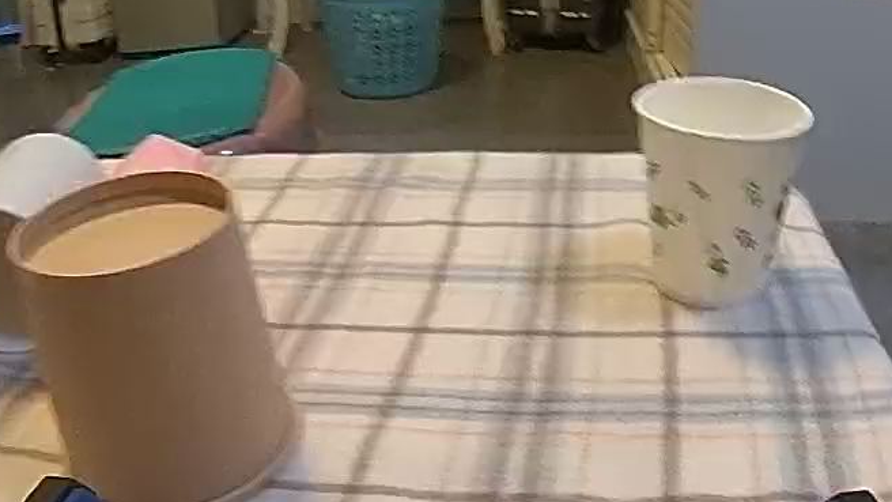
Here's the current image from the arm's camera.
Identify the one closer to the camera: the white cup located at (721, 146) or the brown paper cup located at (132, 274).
The brown paper cup
